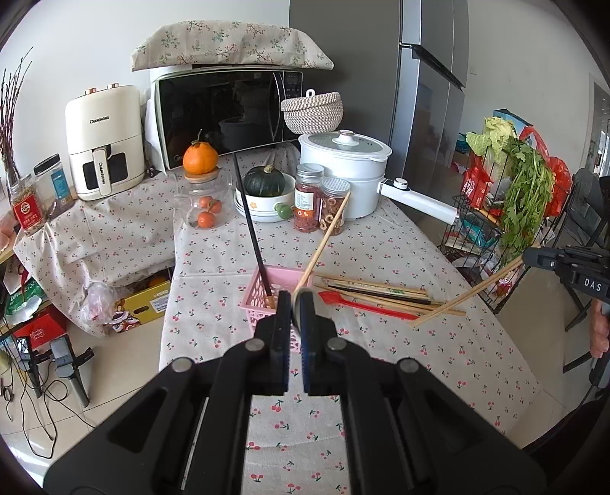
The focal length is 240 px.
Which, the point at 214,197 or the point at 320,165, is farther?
the point at 214,197

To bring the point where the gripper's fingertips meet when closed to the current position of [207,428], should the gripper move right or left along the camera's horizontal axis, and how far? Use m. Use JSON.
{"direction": "left", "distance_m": 0.021}

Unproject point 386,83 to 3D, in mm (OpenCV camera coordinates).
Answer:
(295, -502, 591)

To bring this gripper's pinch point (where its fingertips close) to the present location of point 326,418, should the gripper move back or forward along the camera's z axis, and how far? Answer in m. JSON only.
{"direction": "forward", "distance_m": 0.097}

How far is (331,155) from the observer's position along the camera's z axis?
18.48 inches

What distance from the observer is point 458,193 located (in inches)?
64.31

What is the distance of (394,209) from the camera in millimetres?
636

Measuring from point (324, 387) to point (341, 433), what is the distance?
0.241 m

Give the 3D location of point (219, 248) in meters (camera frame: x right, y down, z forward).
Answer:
(-0.158, 0.017, 0.477)

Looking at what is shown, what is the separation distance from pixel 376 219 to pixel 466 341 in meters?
0.384

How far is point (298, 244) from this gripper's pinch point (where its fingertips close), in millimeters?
372

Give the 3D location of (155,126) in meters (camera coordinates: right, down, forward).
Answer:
(-0.350, -0.286, 0.464)

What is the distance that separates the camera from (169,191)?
0.587m

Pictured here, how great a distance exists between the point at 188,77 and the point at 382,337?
0.676 meters

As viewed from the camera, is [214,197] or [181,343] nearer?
[181,343]

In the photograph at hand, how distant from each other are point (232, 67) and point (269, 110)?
0.187m

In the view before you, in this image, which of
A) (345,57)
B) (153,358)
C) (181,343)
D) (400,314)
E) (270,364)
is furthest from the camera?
(345,57)

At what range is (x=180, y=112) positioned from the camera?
0.462 meters

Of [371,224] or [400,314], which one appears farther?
[371,224]

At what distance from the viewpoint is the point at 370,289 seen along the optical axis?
403mm

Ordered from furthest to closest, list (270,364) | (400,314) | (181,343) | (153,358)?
(153,358), (400,314), (181,343), (270,364)

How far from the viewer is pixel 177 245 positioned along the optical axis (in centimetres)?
52.9

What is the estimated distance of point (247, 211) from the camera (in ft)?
0.894

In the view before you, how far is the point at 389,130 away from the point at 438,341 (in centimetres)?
64.3

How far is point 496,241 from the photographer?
44.8cm

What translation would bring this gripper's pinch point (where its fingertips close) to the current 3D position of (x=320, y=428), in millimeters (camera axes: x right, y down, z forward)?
(32, 195, 86)

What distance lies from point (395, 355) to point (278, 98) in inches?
28.10
